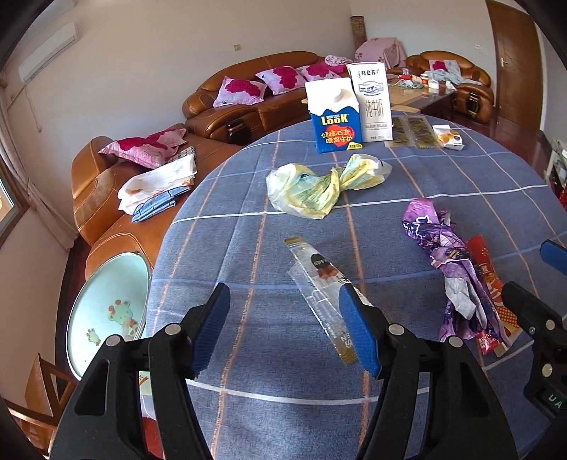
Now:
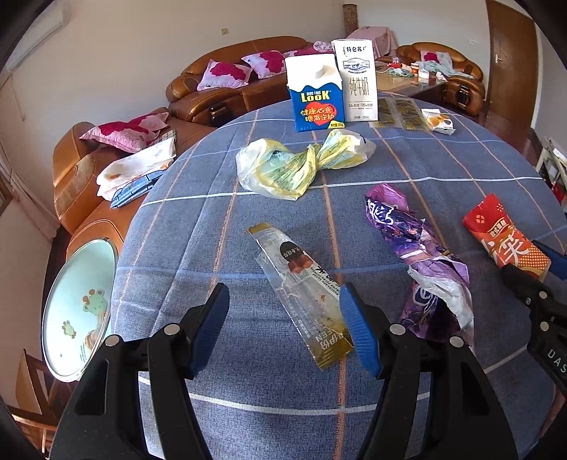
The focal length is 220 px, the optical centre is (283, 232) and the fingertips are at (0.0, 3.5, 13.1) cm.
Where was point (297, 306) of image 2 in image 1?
[325, 312]
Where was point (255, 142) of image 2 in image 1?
[284, 166]
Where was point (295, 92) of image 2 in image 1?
[316, 116]
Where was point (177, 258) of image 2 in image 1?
[214, 271]
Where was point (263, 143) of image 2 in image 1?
[292, 168]
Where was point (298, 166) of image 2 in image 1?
[324, 188]
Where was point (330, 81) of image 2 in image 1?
[347, 104]
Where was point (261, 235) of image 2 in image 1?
[294, 247]
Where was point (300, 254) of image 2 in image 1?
[327, 264]
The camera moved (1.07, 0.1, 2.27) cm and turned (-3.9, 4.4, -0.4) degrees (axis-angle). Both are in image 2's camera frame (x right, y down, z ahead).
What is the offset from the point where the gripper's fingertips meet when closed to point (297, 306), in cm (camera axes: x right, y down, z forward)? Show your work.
In image 1: (325, 312)
Lens distortion: too large to triangulate
Depth ~ 12.2 cm
Right of the camera ~ 0.8 cm
Down from the camera ~ 4.3 cm
From the fingertips = (right, down, depth) - fingertips = (0.8, 4.3, 12.2) - (0.0, 3.5, 13.1) = (0.8, 0.8, -0.9) cm
Between the fingers? yes
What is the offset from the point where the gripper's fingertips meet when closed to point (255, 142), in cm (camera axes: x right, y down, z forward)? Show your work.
In image 1: (284, 166)
Lens distortion: too large to triangulate
Depth ~ 18.3 cm
Right of the camera ~ -2.5 cm
Down from the camera ~ -8.1 cm
From the fingertips = (right, down, depth) - fingertips = (-2.5, -8.1, 18.3) - (0.0, 3.5, 13.1) = (-2.5, -11.6, 5.2) cm
Between the fingers? no
